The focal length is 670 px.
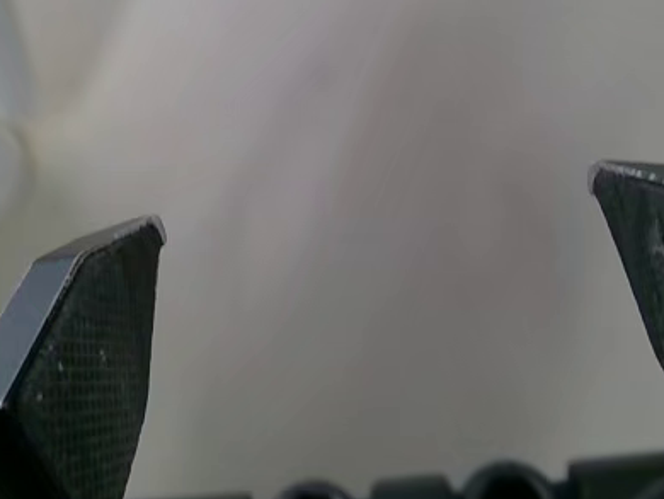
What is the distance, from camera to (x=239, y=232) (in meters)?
0.187

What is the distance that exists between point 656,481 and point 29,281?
63mm

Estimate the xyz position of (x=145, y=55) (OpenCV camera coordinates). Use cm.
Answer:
(-5.9, -6.1, 20.6)

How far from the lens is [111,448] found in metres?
0.079

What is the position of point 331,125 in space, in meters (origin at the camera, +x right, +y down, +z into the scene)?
(0.000, -0.036, 0.195)

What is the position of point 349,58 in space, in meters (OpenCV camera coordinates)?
(0.005, -0.058, 0.200)

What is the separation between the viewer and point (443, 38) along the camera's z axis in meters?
0.200

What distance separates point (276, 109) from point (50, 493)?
5.80 inches

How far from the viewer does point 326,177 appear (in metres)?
0.190

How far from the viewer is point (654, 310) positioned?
0.289ft

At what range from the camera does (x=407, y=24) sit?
202mm

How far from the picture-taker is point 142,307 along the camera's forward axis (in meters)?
0.094

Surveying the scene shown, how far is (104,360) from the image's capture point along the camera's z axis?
79mm

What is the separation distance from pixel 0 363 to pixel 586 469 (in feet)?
0.172

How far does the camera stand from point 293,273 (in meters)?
0.181
